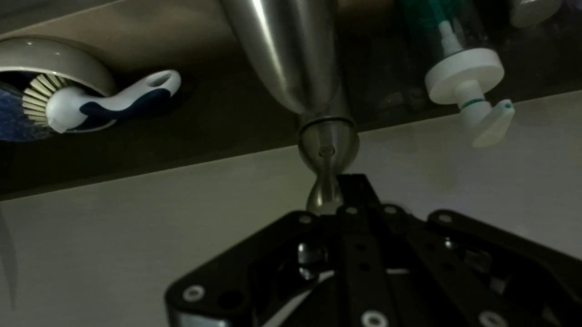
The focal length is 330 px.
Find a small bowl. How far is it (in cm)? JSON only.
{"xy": [31, 55], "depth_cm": 31.5}
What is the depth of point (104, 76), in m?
0.36
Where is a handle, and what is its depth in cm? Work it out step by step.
Position in the image: (154, 89)
Edge pixels: (83, 113), (180, 82)
Span in pixels = sqrt((180 - 83)**2 + (113 - 82)**2) = 102 px
True span ~ 10.7 cm
Distance from the camera = focal length * true span / span in pixels = 330 * 10.7 / 102 = 34.6 cm
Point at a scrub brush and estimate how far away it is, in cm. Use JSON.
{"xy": [59, 105], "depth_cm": 34.4}
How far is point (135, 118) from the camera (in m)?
0.42
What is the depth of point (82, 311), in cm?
38.1
